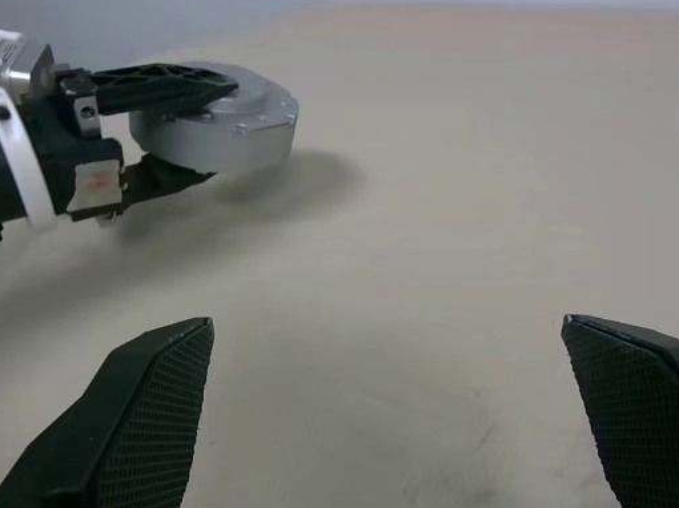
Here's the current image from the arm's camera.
- Work out how far the lid at 252,129 is from the camera's viewpoint. A rough figure will do. Reply in plain English.
- It's about 26 centimetres away.
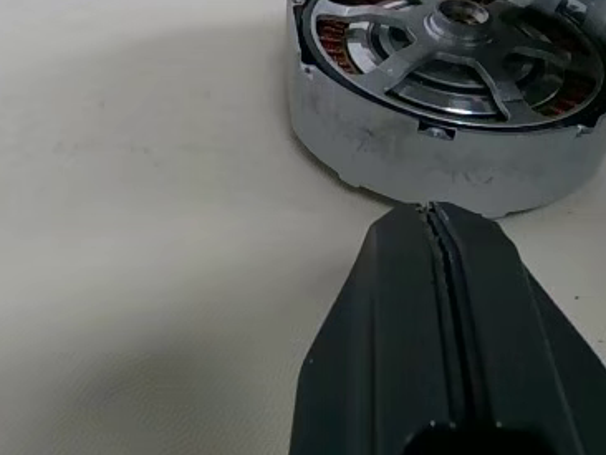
- Work out how far the motor housing at 403,141 is from the camera's viewpoint. A rough figure will do. Reply in plain English.
- It's about 14 centimetres away.
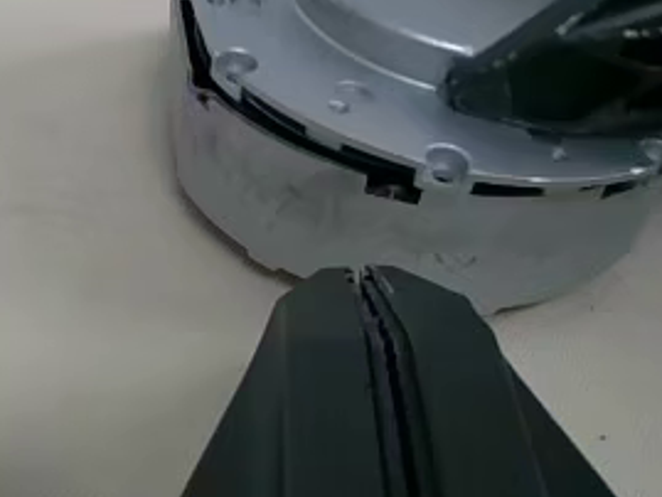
- Work out how far the housing at 326,217 is from the camera's viewpoint. A rough figure will do. Reply in plain English.
- It's about 14 centimetres away.
